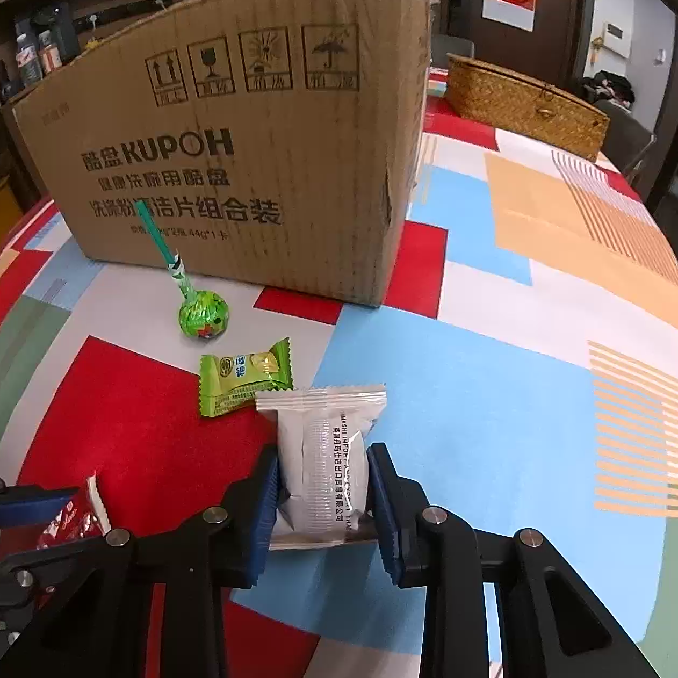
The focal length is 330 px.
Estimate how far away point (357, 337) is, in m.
0.160
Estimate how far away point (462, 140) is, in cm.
29.3
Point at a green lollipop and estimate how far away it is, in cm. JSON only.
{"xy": [203, 316], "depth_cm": 14.9}
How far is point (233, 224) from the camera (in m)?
0.140
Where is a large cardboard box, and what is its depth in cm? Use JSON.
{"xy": [238, 155], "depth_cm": 10.5}
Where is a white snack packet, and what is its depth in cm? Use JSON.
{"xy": [324, 461], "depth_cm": 9.9}
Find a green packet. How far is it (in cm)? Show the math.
Position in the image: (246, 375)
Edge pixels: (240, 354), (250, 404)
Size in pixels = √((250 − 240)² + (404 − 354)²) = 51 px
Real size ≈ 2.2 cm
Distance from the camera = focal length × real size ÷ size in pixels = 330 × 2.2 ÷ 51 = 14.2 cm
